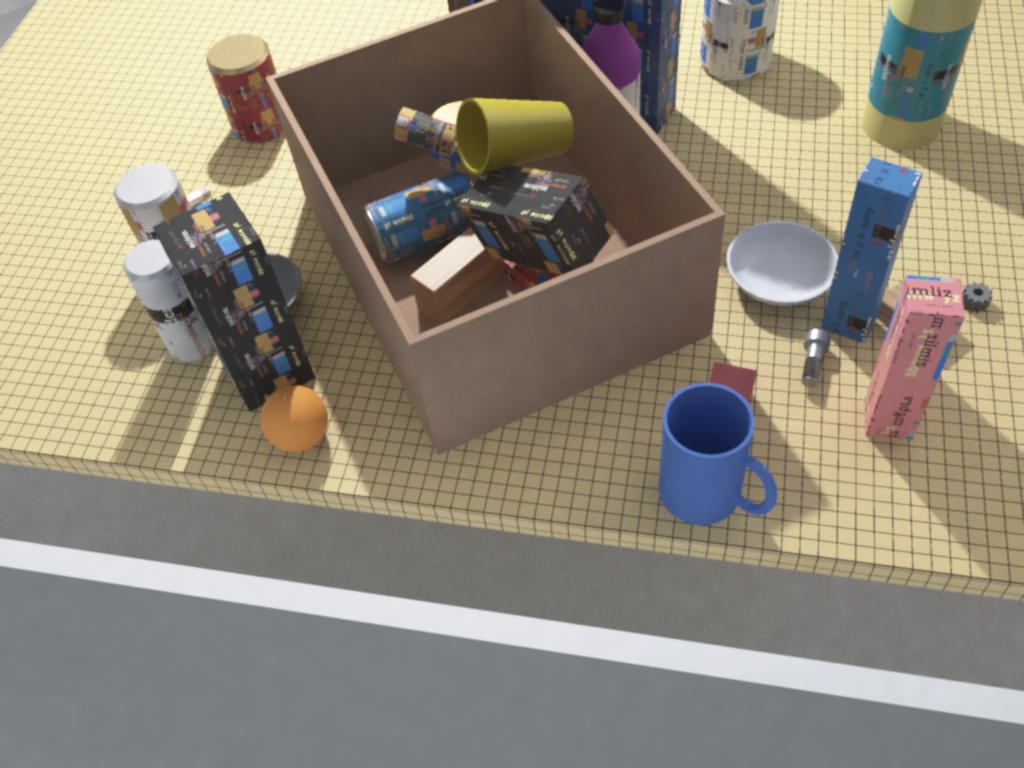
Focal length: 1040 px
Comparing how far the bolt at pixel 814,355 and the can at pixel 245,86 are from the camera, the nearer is the bolt.
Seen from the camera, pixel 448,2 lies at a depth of 131.1 cm.
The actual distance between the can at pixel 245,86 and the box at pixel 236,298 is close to 39.3 cm.
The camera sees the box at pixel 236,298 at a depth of 91.9 cm.
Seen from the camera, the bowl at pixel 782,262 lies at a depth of 108.7 cm.
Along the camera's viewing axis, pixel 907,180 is 87.3 cm out.
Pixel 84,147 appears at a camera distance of 129.5 cm.
